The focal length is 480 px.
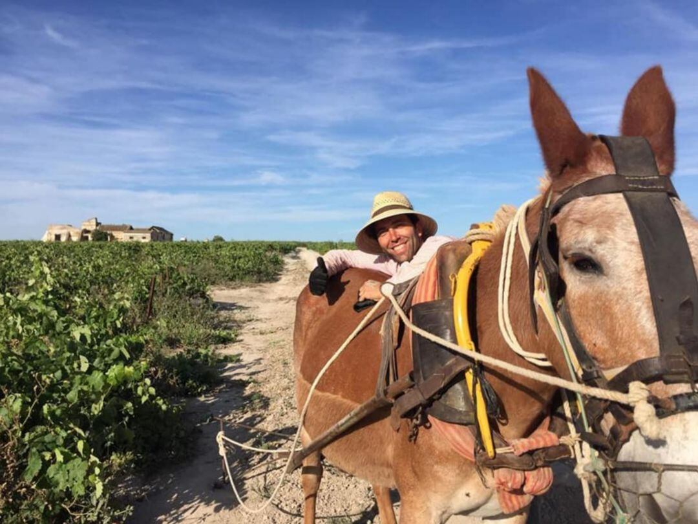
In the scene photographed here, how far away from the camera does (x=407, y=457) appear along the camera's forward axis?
7.00 feet

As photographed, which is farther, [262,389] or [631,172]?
[262,389]

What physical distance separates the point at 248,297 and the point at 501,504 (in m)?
16.7

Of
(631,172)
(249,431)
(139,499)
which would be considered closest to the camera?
(631,172)

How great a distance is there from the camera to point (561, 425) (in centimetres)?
197

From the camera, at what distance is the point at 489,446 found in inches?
69.9

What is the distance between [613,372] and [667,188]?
0.54m

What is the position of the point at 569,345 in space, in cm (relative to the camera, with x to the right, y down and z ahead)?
(63, 24, 138)

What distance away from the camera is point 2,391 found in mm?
3766

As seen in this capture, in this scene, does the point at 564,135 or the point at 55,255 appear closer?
the point at 564,135

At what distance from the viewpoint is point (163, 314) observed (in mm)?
10633

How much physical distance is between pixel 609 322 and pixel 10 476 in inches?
159

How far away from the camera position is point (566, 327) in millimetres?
1389

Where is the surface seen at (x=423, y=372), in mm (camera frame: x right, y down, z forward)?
(298, 446, 1942)

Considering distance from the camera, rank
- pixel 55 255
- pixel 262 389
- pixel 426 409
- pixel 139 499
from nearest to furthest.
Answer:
pixel 426 409
pixel 139 499
pixel 262 389
pixel 55 255

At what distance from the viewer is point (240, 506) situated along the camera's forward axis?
14.0ft

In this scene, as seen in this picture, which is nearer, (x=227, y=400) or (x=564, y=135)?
(x=564, y=135)

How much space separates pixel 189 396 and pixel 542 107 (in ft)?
21.5

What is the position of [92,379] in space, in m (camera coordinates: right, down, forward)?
(-2.00, 0.91, 3.75)

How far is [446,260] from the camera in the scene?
2.05 metres

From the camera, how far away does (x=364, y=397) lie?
2.58 meters

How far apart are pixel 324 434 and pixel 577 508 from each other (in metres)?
2.61

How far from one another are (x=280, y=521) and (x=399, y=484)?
2383 millimetres
